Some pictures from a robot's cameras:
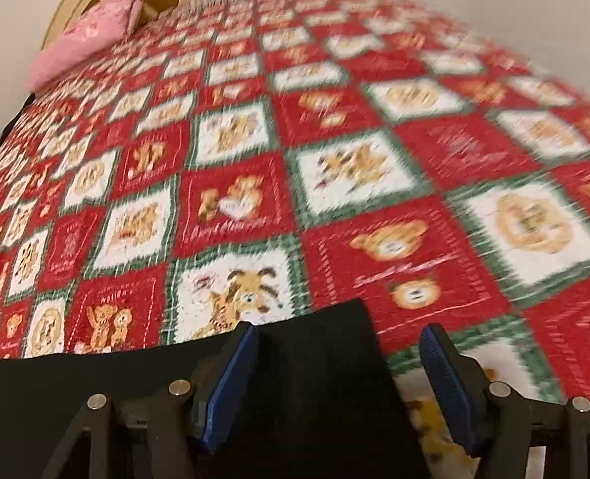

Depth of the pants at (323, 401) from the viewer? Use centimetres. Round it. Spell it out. Twelve centimetres.
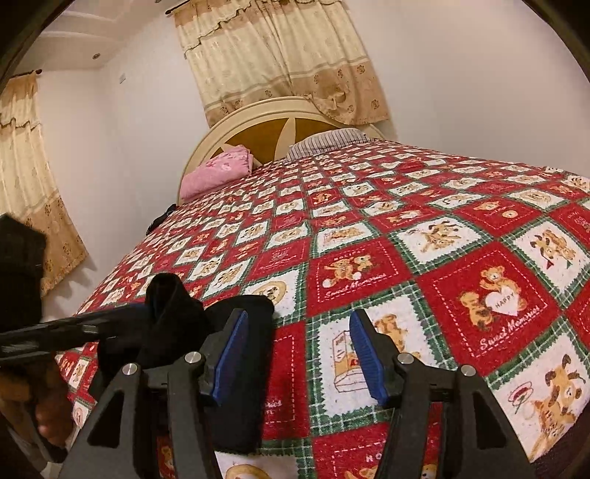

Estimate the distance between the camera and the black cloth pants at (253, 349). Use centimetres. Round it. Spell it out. Sixteen centimetres.
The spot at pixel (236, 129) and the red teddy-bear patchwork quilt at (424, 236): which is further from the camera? The spot at pixel (236, 129).
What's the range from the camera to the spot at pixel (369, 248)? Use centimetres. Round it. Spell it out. Twenty-three centimetres.
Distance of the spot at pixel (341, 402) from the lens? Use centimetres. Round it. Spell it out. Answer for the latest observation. Twelve centimetres.
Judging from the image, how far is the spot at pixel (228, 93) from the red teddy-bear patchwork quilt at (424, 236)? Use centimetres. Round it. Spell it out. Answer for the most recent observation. Two hundred one centimetres.
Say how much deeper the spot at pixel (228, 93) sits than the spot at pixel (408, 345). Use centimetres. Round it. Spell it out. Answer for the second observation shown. One hundred thirty-nine centimetres.
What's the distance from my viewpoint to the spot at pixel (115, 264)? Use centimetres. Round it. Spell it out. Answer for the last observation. One hundred fifty-three centimetres.
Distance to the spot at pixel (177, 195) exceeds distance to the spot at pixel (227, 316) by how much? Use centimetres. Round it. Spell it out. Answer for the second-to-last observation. Nine centimetres.
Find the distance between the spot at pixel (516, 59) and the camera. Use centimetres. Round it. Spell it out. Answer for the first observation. Thirty-four centimetres.
